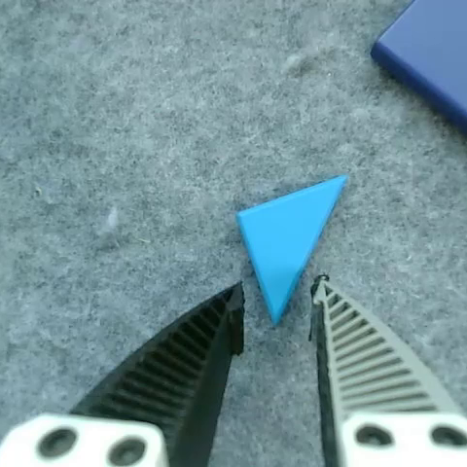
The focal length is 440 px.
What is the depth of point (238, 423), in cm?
13.4
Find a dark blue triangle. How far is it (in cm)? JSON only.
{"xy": [455, 57], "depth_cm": 12.4}
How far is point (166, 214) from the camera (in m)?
0.14
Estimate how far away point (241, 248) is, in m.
0.14
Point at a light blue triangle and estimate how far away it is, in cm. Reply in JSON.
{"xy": [287, 237], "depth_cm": 12.7}
